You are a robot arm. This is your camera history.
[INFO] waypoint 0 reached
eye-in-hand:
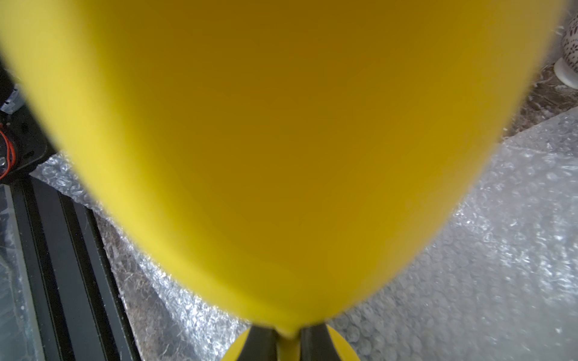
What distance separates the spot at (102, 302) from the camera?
17.4 centimeters
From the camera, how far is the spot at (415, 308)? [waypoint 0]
16.6 centimeters
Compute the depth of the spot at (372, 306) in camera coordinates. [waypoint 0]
17.1 centimeters
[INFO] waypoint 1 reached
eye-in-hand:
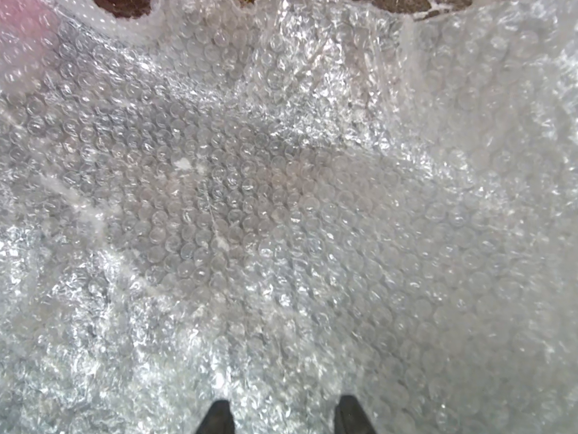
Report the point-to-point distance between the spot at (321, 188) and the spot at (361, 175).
2.3 centimeters
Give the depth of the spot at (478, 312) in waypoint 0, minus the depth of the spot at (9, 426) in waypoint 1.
-2.8 centimeters
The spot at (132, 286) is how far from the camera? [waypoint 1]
20.2 centimeters
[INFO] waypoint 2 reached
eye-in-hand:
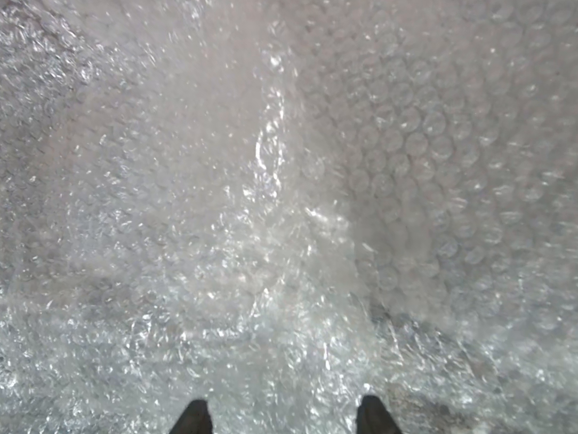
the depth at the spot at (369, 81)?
15.6 centimeters
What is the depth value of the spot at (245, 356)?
19.3 centimeters
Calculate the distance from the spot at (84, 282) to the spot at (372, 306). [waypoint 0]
25.2 centimeters
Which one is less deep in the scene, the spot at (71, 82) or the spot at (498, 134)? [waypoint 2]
the spot at (498, 134)
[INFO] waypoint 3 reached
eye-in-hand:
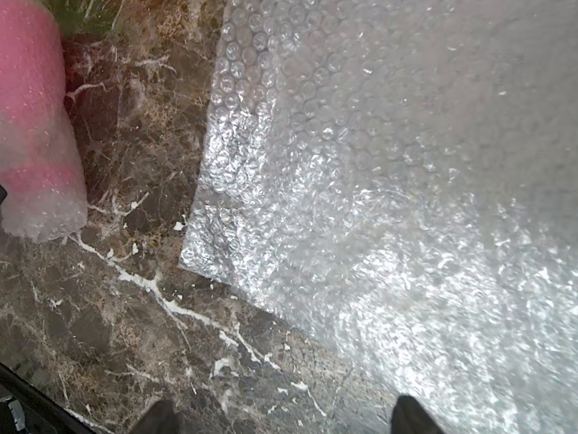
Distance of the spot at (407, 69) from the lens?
19.6 centimeters
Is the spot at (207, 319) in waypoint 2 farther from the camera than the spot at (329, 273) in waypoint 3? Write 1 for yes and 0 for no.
0
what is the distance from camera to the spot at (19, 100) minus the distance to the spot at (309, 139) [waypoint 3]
10.1 centimeters
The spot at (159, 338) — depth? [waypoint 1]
19.3 centimeters
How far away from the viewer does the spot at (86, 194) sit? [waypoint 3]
38.3 centimeters
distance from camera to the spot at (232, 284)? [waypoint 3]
26.2 centimeters
